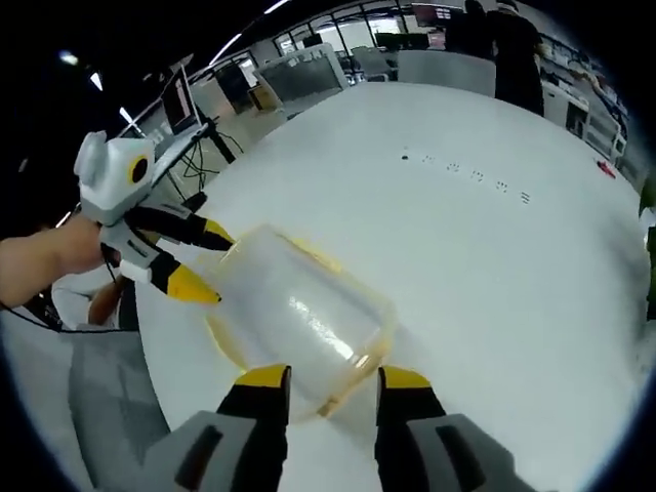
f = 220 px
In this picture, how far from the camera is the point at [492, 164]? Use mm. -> 256 millimeters or so.
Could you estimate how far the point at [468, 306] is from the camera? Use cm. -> 17.7 centimeters.
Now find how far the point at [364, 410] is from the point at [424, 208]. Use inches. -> I'd say 9.5 inches.
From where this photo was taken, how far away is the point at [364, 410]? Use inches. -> 6.3 inches or so.
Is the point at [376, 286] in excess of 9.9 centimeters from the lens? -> yes
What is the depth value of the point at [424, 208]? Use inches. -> The point at [424, 208] sits about 10.0 inches away.
